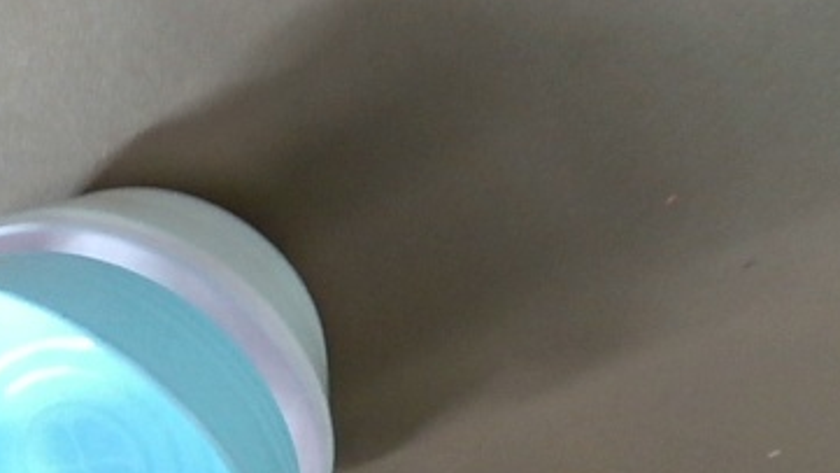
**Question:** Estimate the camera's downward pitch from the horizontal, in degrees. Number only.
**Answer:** 66

